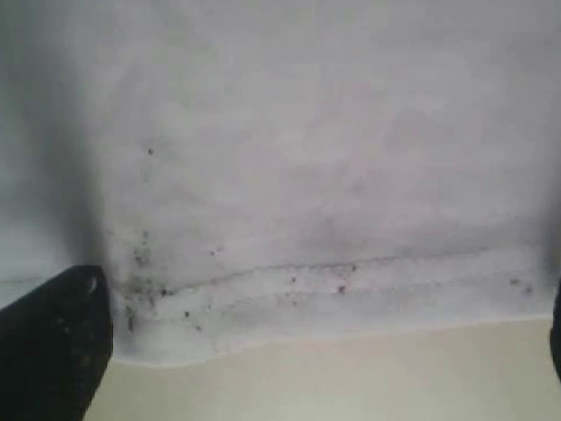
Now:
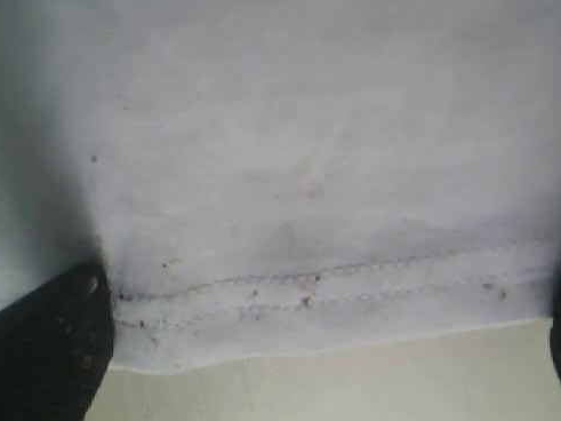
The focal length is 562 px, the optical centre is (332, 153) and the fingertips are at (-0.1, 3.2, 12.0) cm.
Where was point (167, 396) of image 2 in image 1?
[201, 377]
